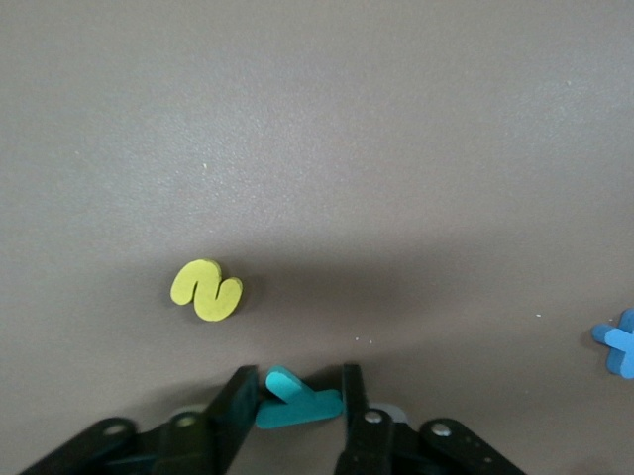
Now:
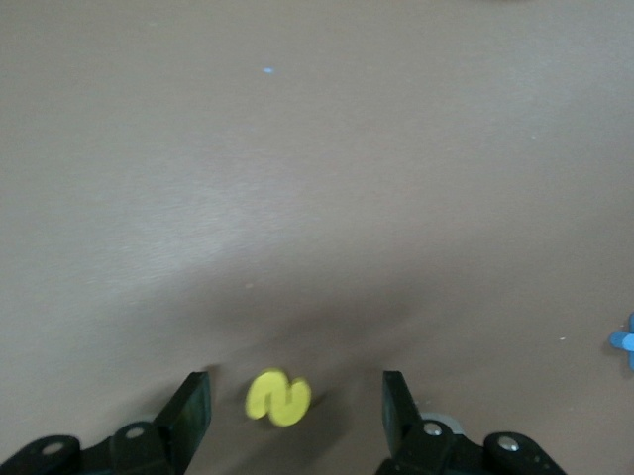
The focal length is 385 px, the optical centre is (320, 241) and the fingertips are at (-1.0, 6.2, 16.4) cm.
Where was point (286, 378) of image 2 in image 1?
[220, 271]
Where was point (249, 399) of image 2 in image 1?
[176, 282]
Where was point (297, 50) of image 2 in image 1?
out of view
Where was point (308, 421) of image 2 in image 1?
[236, 325]
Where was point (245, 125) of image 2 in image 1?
out of view
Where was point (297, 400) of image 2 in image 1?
[226, 297]
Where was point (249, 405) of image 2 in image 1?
[174, 288]
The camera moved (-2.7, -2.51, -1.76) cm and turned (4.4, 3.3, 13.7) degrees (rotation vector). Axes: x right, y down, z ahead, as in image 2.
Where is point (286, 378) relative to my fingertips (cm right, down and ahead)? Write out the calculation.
In image 1: (220, 271)
Lens distortion: small
Without the rotation = (220, 271) rotated by (-4.4, -3.3, -13.7) degrees = (209, 328)
Shift in x = 209 - 286 = -77 px
Pixels from centre = 209 - 320 = -111 px
Depth = (focal length * move right - pixels from centre * move ahead) / shift = (385 * (-2.7) - (-111) * (-1.76)) / (-77) = (-1039.5 - 195.36) / (-77) = -1234.86 / (-77) = 16.0 cm
Right of the camera = (x - centre x) * depth / focal length = (286 - 320) * 16.0 / 385 = -1.4 cm
Down from the camera = (y - centre y) * depth / focal length = (378 - 241) * 16.0 / 385 = 5.7 cm
From the fingertips = (right, down, depth) - fingertips = (-1.4, 5.7, 16.0) - (-1.0, 6.2, 16.4) = (-0.4, -0.5, -0.4) cm
If I closed now, would that point be between the fingertips? yes
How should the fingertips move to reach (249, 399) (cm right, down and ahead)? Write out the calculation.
In image 1: (176, 282)
Lens distortion: small
Without the rotation = (176, 282) rotated by (-4.4, -3.3, -13.7) degrees = (166, 350)
Shift in x = 166 - 249 = -83 px
Pixels from centre = 166 - 320 = -154 px
Depth = (focal length * move right - pixels from centre * move ahead) / shift = (385 * (-2.7) - (-154) * (-1.76)) / (-83) = (-1039.5 - 271.04) / (-83) = -1310.54 / (-83) = 15.8 cm
Right of the camera = (x - centre x) * depth / focal length = (249 - 320) * 15.8 / 385 = -2.9 cm
Down from the camera = (y - centre y) * depth / focal length = (399 - 241) * 15.8 / 385 = 6.5 cm
From the fingertips = (right, down, depth) - fingertips = (-2.9, 6.5, 15.8) - (-1.0, 6.2, 16.4) = (-1.9, 0.3, -0.6) cm
If I closed now, would that point be between the fingertips? yes
